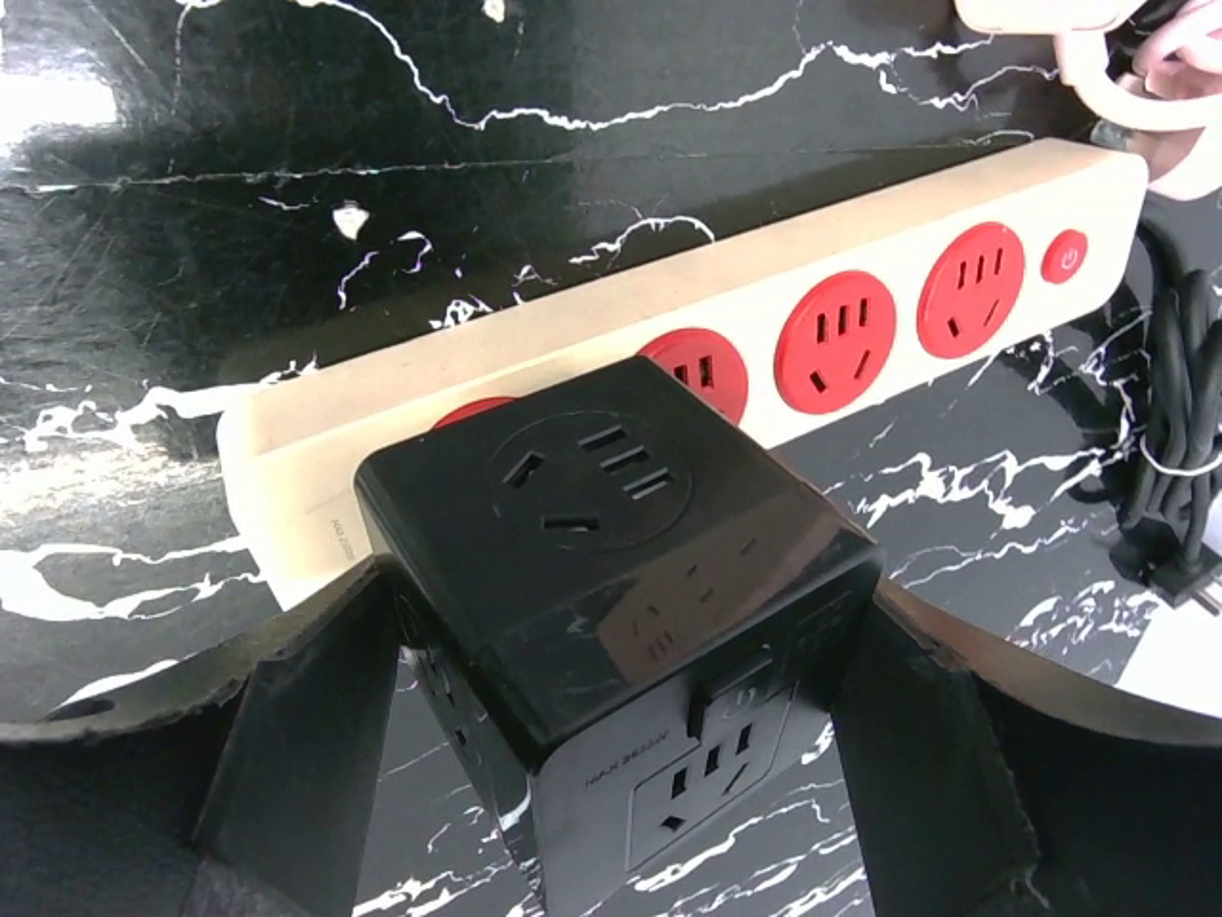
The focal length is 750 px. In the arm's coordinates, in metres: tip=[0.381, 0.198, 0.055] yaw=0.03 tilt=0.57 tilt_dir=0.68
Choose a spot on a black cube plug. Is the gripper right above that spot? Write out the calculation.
Black cube plug: pixel (611, 516)
Going straight down, the gripper lands at: (609, 564)
Error right in the picture ≈ -0.012 m
Error up in the picture ≈ 0.031 m
Picture right, in the arm's axes = (cos(yaw), sin(yaw)) = (cos(0.03), sin(0.03)) = (1.000, 0.030)
Picture up, in the arm's axes = (-sin(yaw), cos(yaw)) = (-0.030, 1.000)
Move = error right · picture right + error up · picture up = -0.012 · (1.000, 0.030) + 0.031 · (-0.030, 1.000) = (-0.013, 0.031) m
New position = tip + move = (0.381, 0.198) + (-0.013, 0.031) = (0.368, 0.229) m
Distance to move = √((-0.013)² + 0.031²) = 0.034 m
Lined up (within 0.02 m)? 0.034 ≥ 0.02, so no
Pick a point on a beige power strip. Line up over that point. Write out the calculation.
Beige power strip: pixel (841, 316)
Going straight down, the gripper lands at: (609, 564)
Error right in the picture ≈ 0.074 m
Error up in the picture ≈ 0.032 m
Picture right, in the arm's axes = (cos(yaw), sin(yaw)) = (cos(0.03), sin(0.03)) = (1.000, 0.030)
Picture up, in the arm's axes = (-sin(yaw), cos(yaw)) = (-0.030, 1.000)
Move = error right · picture right + error up · picture up = 0.074 · (1.000, 0.030) + 0.032 · (-0.030, 1.000) = (0.073, 0.034) m
New position = tip + move = (0.381, 0.198) + (0.073, 0.034) = (0.454, 0.232) m
Distance to move = √(0.073² + 0.034²) = 0.081 m
Lined up to begin with (within 0.02 m)? 0.081 ≥ 0.02, so no
